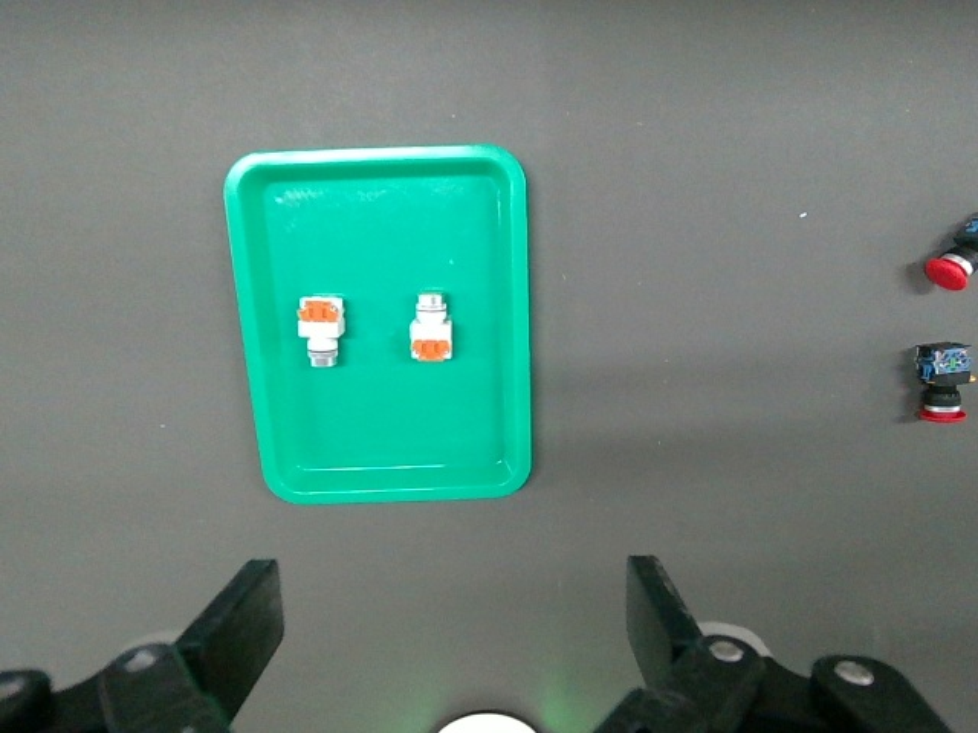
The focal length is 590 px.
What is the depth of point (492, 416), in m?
0.60
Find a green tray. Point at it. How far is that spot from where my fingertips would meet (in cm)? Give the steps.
Where the fingertips would meet: pixel (456, 596), depth ≈ 16.4 cm
Green tray: pixel (378, 228), depth ≈ 55.0 cm
Ahead = object depth - fingertip depth = 55.0 - 16.4 = 38.6 cm
Right of the fingertips ≈ -9.7 cm
Down from the fingertips ≈ -19.7 cm
Total distance = √(ahead² + right² + down²) = √(38.6² + (-9.7)² + (-19.7)²) = 44.4 cm
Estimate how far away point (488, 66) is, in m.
0.52
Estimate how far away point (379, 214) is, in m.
0.55
